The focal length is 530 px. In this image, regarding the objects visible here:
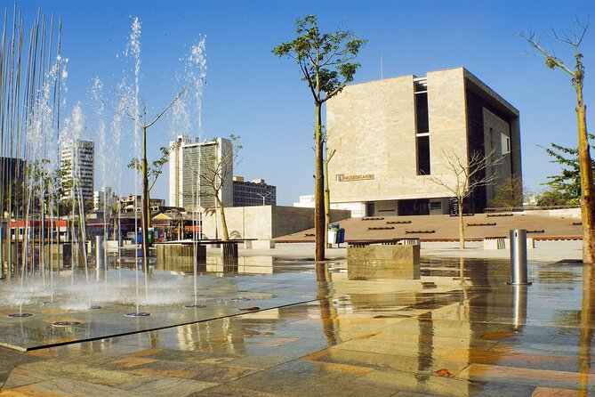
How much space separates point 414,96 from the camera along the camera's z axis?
76.6 meters

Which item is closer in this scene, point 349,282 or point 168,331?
point 168,331

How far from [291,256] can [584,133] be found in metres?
12.0

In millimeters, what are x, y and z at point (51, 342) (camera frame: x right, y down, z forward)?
(-2465, 1437, 5352)

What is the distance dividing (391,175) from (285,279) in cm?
6695

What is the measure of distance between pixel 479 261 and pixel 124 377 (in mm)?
15058

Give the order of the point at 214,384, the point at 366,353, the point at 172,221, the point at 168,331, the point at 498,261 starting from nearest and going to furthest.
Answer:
1. the point at 214,384
2. the point at 366,353
3. the point at 168,331
4. the point at 498,261
5. the point at 172,221

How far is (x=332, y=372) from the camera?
394 centimetres

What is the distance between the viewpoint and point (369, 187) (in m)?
79.2

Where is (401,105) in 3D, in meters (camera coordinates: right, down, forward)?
(14.95, -13.36, 76.88)

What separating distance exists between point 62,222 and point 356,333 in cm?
7062

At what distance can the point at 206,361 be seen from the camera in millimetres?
4438

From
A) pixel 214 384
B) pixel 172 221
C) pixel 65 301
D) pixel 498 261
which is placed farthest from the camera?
pixel 172 221

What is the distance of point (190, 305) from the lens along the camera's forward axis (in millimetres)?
7945

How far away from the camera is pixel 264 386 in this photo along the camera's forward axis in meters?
3.64

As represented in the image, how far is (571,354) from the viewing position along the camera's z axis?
4.32 metres

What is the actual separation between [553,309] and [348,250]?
340 inches

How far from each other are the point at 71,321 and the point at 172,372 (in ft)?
10.1

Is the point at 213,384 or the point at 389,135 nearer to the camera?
the point at 213,384

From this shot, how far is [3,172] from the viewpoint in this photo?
12820 mm

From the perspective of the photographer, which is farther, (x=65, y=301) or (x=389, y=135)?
(x=389, y=135)

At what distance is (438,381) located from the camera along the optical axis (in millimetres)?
3650

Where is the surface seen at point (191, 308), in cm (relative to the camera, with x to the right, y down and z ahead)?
(-152, 158, 767)
